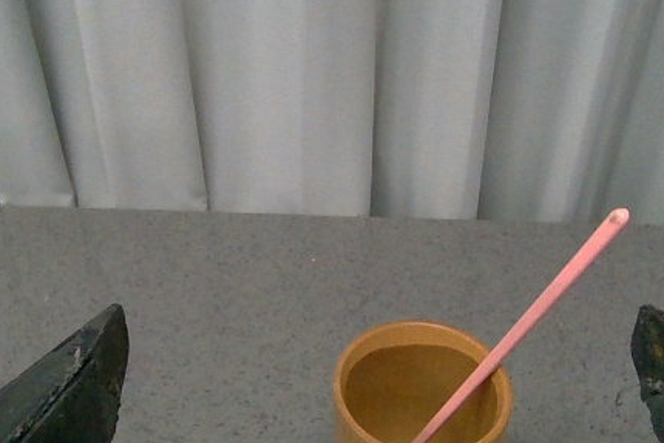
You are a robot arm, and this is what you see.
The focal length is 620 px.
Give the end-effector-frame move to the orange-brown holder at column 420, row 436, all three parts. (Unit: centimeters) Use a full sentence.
Seen from the gripper's frame, the fingertips reach the orange-brown holder at column 420, row 436 by moving 4.4 centimetres right, 19.5 centimetres down and 12.7 centimetres forward.
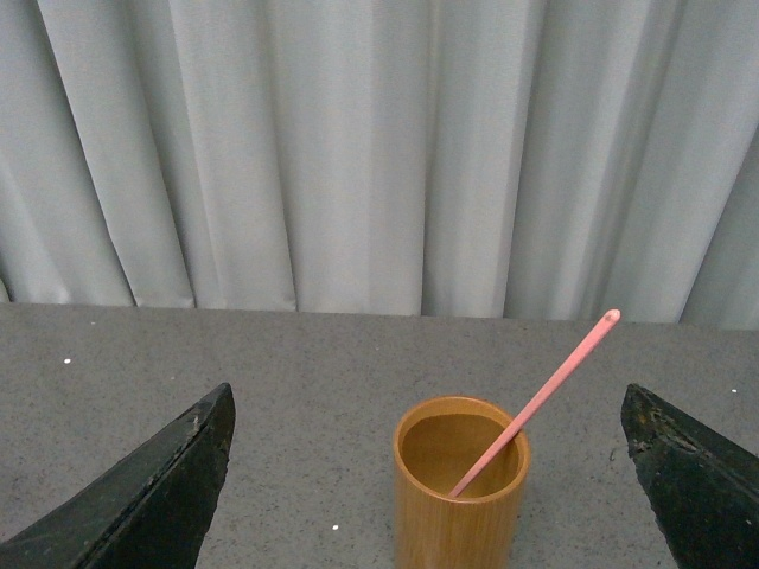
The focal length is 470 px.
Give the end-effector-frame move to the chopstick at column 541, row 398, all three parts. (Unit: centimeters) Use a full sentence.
Seen from the gripper's frame, the fingertips reach the chopstick at column 541, row 398 by moving 8.6 centimetres right, 12.3 centimetres down and 13.1 centimetres forward.
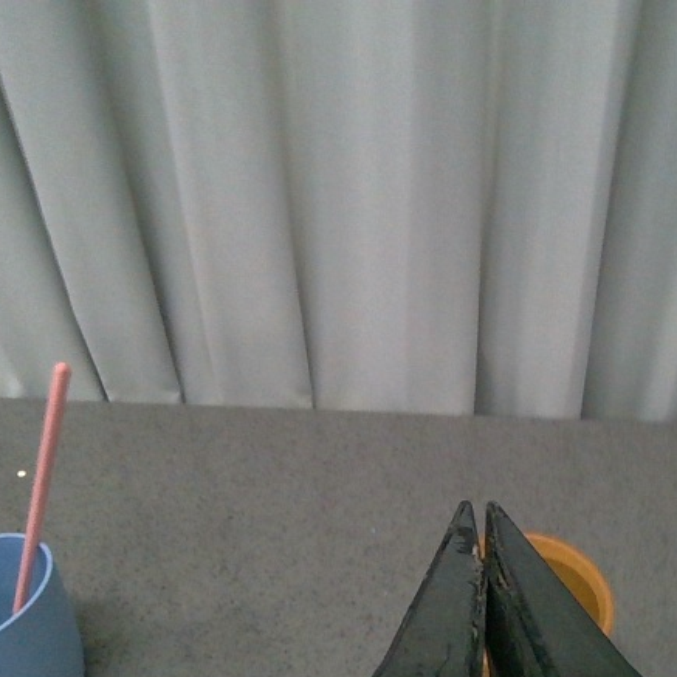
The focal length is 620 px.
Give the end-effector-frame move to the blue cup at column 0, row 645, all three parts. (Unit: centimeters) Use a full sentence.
Seen from the gripper's frame, the fingertips reach the blue cup at column 0, row 645 by moving 21.4 centimetres left, 19.8 centimetres down and 12.1 centimetres forward.
